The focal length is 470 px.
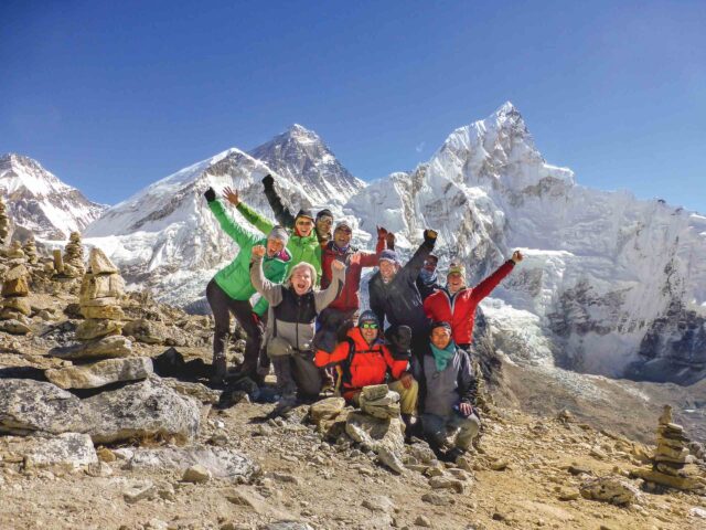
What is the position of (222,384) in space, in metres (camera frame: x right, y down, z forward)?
(-2.07, 1.89, 7.51)

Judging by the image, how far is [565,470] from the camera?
7027 mm

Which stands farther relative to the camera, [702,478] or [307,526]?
[702,478]

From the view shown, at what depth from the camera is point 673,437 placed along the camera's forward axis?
7.39 m

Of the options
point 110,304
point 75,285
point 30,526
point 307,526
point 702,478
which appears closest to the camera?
point 30,526

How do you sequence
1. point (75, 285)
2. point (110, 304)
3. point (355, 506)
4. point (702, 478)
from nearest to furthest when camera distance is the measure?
point (355, 506) < point (110, 304) < point (702, 478) < point (75, 285)

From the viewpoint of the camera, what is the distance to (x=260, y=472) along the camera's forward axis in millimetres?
4637

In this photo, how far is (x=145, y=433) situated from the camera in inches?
188

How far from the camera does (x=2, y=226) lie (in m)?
21.8

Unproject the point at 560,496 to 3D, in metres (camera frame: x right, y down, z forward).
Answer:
(2.52, 2.81, 5.76)

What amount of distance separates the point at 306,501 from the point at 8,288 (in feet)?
31.8

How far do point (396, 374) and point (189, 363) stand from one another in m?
3.74

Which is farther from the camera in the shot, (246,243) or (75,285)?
(75,285)

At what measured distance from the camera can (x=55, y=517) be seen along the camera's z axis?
316 cm

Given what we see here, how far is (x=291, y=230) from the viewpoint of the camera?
8.48 meters

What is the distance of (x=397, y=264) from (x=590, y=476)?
408cm

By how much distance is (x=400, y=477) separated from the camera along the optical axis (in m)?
5.24

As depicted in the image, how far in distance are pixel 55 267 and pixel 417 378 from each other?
1754 centimetres

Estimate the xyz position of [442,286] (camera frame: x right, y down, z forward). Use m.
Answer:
(1.49, 0.36, 7.87)

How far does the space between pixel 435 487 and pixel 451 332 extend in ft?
8.34

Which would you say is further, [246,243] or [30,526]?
[246,243]

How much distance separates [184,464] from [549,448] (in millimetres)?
6577

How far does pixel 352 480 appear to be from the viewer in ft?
16.2
